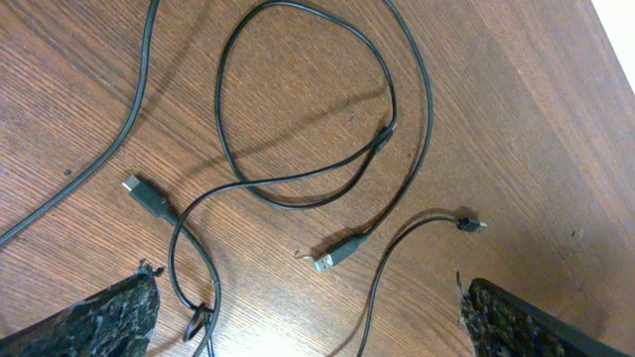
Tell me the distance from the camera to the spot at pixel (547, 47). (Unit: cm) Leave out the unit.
35.1
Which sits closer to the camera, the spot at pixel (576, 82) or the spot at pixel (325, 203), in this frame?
spot at pixel (325, 203)
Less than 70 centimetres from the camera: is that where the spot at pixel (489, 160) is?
yes
